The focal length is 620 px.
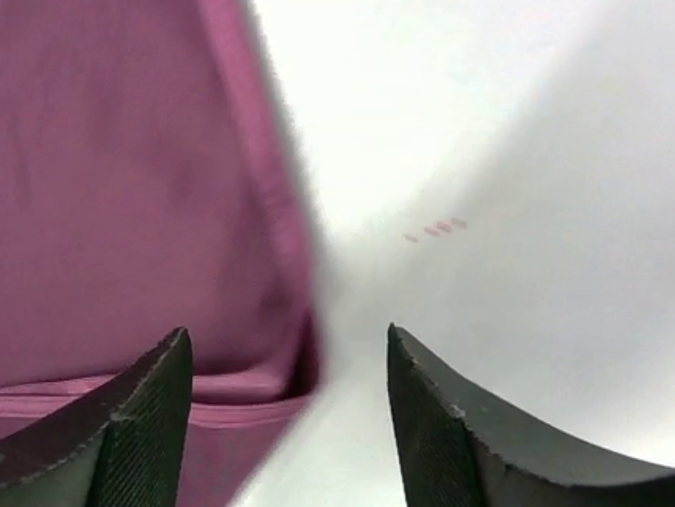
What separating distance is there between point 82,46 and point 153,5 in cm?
2.3

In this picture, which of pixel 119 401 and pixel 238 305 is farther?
pixel 238 305

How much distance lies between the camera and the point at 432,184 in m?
0.148

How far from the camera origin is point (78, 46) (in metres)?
0.152

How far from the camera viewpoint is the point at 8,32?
0.507 ft

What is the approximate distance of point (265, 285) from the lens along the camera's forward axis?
0.166 metres

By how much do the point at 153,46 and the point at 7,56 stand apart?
0.044 meters

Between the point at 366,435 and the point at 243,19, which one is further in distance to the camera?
the point at 366,435

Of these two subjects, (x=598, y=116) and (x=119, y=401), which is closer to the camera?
(x=119, y=401)

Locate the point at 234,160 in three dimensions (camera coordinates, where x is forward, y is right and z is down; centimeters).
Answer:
(15.3, -2.6, -2.3)

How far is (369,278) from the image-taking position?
0.522 ft

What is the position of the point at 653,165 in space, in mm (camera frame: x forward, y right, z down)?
(137, 68, -19)

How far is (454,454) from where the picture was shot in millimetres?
86

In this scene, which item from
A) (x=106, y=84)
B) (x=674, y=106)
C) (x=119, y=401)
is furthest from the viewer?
(x=106, y=84)

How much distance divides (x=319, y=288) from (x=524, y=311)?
0.169 feet

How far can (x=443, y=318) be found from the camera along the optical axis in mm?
159

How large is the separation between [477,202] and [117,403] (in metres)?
0.092

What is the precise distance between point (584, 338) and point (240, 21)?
0.111 metres

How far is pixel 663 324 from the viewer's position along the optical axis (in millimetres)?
148

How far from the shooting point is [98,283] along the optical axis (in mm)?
175

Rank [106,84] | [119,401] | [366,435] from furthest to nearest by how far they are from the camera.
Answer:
[366,435], [106,84], [119,401]

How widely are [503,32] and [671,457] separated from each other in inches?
4.41

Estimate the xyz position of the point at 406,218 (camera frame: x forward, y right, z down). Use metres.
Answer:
(0.152, 0.016, -0.008)
